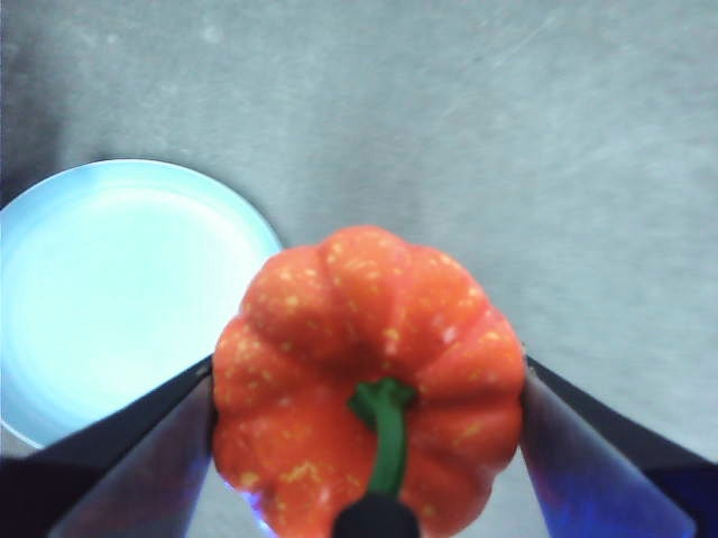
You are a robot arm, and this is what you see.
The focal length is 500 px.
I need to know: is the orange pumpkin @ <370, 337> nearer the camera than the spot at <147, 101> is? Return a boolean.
true
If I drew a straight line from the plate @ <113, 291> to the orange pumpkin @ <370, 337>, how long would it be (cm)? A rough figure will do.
30 centimetres
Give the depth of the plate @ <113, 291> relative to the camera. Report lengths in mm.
348 millimetres
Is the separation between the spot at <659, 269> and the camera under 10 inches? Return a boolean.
false
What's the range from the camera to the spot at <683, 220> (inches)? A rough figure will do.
22 inches
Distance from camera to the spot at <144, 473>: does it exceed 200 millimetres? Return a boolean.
false
